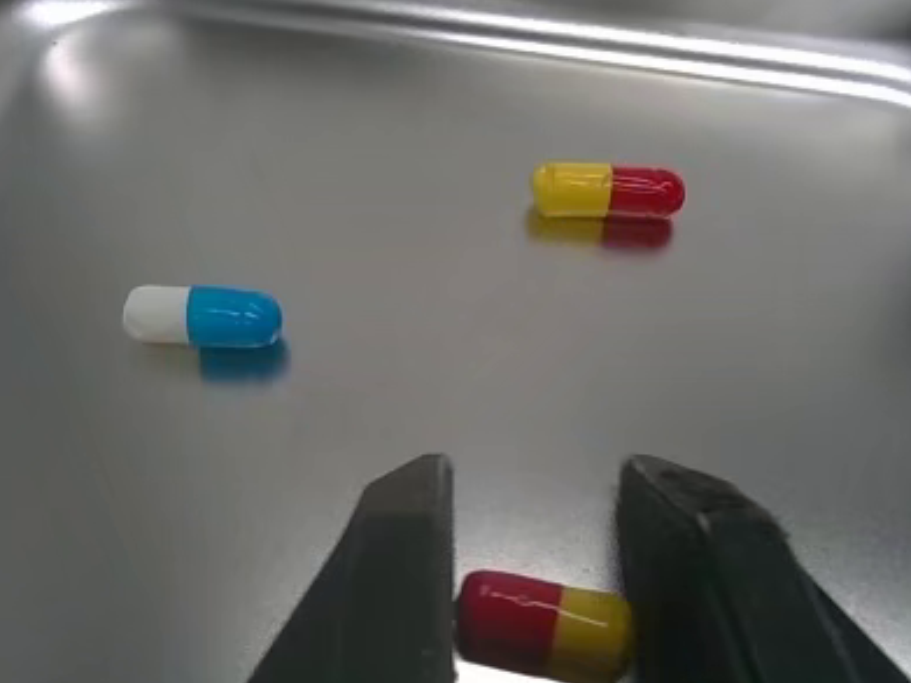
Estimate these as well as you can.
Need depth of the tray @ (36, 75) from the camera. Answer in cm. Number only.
15.1
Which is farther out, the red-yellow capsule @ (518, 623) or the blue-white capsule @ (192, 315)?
blue-white capsule
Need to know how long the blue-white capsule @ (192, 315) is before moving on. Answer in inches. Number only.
0.8
